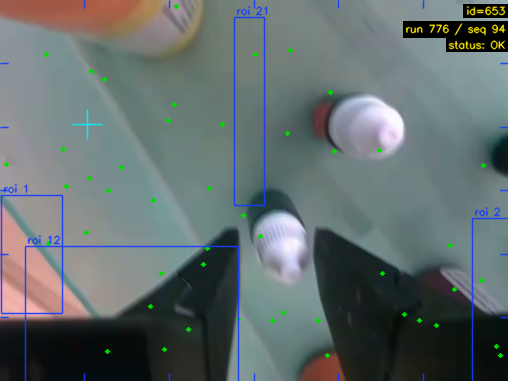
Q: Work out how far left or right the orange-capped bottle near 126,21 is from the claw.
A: 1.3 inches to the left
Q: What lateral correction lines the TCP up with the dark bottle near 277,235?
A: 0.1 inches to the left
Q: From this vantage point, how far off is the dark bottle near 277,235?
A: 4.0 inches
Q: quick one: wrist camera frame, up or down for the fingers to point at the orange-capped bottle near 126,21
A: Up
